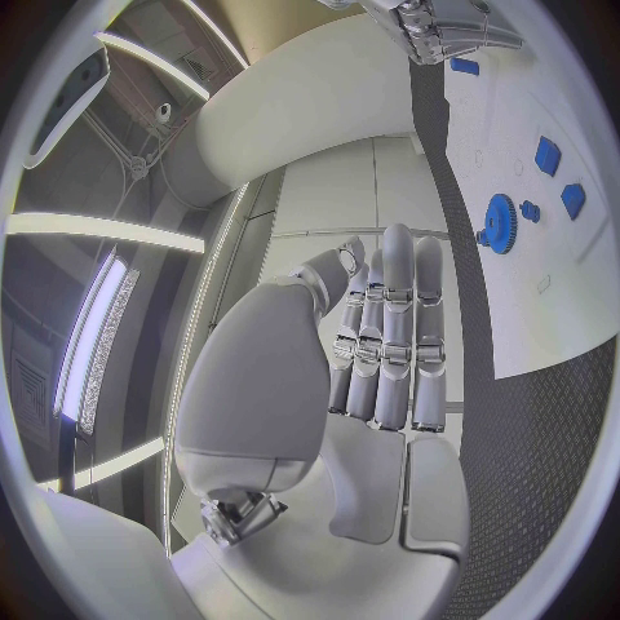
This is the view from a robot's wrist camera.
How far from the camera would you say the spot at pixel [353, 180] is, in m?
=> Depth: 1.210 m.
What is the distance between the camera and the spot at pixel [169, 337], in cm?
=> Depth: 122.9 cm.
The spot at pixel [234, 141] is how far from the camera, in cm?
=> The depth is 105.6 cm.
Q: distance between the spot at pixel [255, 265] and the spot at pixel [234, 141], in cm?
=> 85.6 cm or so.
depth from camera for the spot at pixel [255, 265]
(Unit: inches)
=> The spot at pixel [255, 265] sits about 57.4 in away.
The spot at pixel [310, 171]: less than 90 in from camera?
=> yes
